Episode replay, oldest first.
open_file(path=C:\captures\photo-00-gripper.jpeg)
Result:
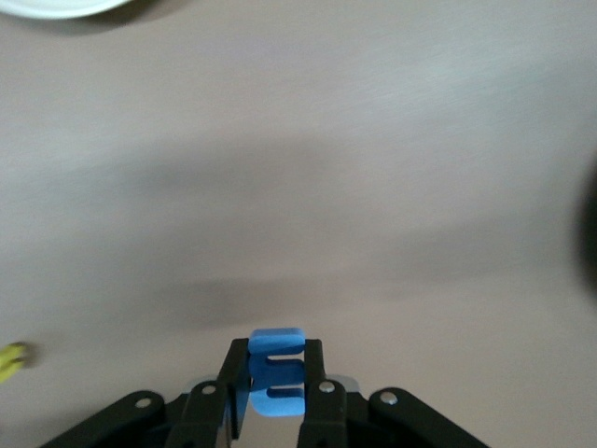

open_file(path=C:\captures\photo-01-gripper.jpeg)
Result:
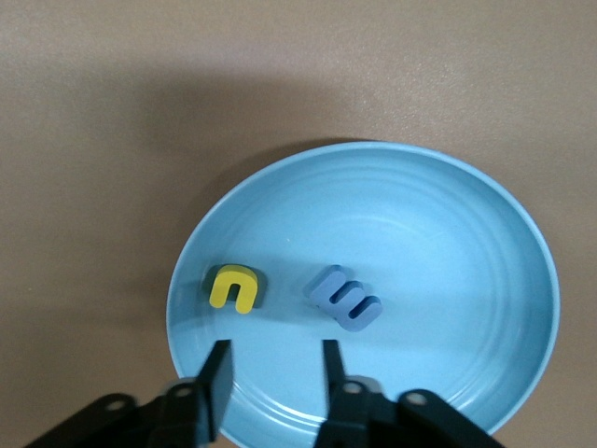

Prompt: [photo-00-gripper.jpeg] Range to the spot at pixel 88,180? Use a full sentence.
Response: The camera sees the spot at pixel 88,180 at a depth of 241 mm.

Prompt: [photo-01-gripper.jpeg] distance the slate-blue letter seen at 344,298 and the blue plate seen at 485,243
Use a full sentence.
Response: The real-world distance between the slate-blue letter seen at 344,298 and the blue plate seen at 485,243 is approximately 78 mm.

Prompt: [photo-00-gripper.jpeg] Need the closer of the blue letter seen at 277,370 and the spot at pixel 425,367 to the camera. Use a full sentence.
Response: Of the blue letter seen at 277,370 and the spot at pixel 425,367, the shallower in depth is the blue letter seen at 277,370.

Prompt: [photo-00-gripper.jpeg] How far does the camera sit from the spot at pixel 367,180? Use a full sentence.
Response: By my estimate, the spot at pixel 367,180 is 235 mm from the camera.

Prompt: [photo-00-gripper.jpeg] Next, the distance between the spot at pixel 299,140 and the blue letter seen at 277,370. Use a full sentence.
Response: The estimated distance from the blue letter seen at 277,370 to the spot at pixel 299,140 is 142 mm.

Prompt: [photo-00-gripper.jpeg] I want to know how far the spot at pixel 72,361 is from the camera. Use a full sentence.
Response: The z-distance from the camera to the spot at pixel 72,361 is 276 mm.

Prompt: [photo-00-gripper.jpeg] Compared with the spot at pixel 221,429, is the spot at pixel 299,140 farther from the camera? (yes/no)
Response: Yes

